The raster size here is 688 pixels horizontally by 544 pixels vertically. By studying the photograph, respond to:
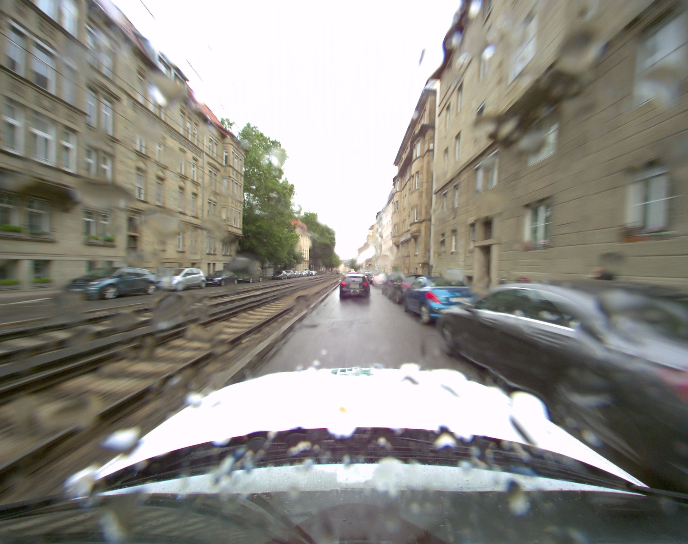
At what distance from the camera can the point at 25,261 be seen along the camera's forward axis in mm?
12746

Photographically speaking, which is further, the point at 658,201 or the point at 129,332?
the point at 658,201

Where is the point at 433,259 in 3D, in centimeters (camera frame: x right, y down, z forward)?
(707, -93, 2142)

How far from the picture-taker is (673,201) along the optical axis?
5.42 meters

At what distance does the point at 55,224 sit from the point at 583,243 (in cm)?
2378

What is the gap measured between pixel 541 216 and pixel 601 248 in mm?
3011

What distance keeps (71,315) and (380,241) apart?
63410mm

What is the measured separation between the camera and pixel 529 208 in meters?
10.3

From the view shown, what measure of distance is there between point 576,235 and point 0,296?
2271 centimetres

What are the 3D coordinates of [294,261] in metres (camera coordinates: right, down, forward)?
(-12.52, -1.99, 59.16)

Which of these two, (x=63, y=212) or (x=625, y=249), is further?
(x=63, y=212)

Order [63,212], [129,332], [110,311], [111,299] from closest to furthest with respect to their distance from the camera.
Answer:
[129,332]
[110,311]
[111,299]
[63,212]

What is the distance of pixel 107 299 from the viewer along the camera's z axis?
12156 mm

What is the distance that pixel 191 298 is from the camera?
1212cm

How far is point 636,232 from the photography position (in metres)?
6.51

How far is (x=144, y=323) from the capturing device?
668 cm

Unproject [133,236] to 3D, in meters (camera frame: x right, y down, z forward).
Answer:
(-16.15, -2.53, 19.32)

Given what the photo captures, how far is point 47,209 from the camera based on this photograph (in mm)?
13890

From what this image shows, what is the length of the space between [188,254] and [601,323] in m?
29.5

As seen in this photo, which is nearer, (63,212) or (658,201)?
(658,201)

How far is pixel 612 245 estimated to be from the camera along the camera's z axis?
6682 mm

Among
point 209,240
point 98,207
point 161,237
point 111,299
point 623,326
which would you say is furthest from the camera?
point 209,240

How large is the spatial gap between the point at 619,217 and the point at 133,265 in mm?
26742
